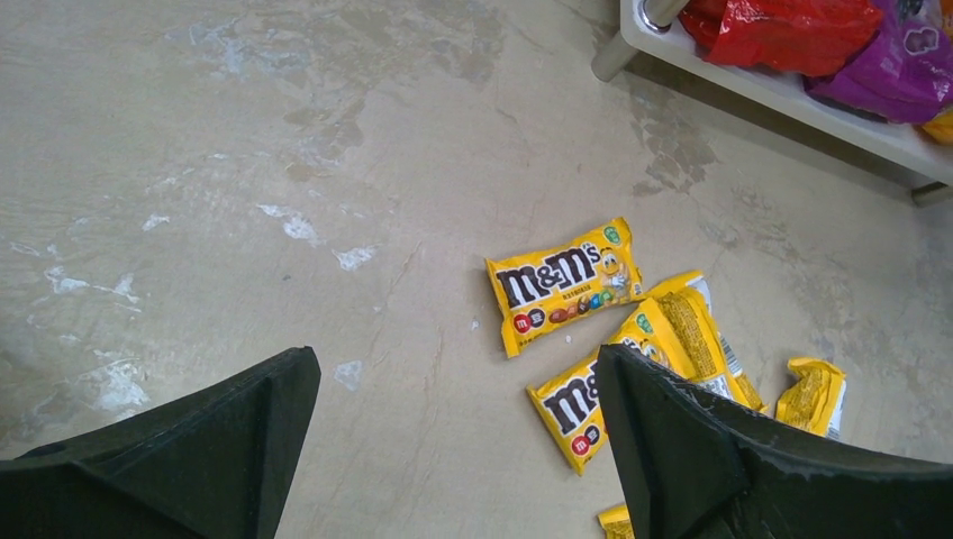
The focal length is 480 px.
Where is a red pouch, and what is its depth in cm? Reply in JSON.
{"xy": [802, 36], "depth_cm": 34.1}
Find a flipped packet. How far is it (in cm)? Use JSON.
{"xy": [557, 283], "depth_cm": 32.3}
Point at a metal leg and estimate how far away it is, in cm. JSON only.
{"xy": [617, 53], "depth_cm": 39.0}
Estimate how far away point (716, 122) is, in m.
0.462
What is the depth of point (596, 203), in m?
0.380
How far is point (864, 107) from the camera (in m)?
0.409
